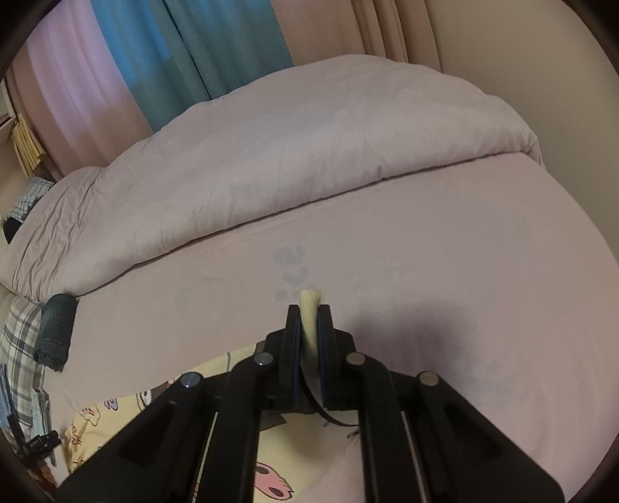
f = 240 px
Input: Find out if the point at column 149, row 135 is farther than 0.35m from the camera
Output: Yes
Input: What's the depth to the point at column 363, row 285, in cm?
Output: 23.8cm
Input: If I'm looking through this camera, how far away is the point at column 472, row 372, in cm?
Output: 15.3cm
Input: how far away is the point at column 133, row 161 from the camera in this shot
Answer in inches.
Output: 25.7in
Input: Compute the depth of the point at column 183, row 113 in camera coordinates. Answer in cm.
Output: 70.7cm
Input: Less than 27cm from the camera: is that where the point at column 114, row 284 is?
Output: No
